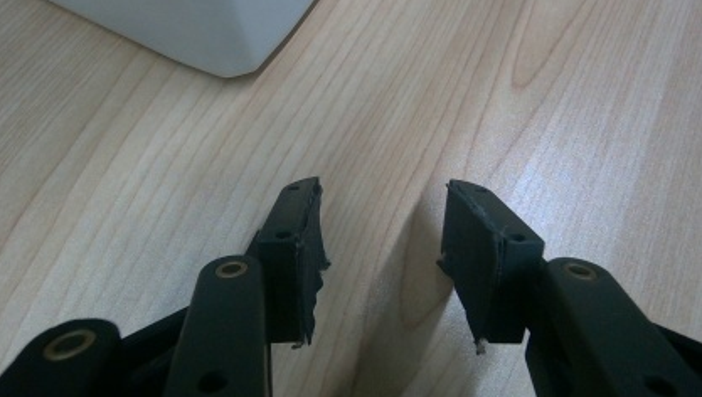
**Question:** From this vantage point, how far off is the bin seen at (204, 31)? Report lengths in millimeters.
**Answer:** I'd estimate 101 millimeters.

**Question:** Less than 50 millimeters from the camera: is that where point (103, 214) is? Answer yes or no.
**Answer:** No.

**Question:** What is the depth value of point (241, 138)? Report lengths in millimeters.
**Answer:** Maybe 120 millimeters.

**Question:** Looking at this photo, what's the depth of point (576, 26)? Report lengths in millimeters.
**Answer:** 136 millimeters.

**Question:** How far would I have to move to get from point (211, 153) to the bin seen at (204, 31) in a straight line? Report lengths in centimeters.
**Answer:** 3.7 centimeters

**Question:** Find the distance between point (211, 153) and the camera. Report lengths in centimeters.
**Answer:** Roughly 11.8 centimeters from the viewpoint.

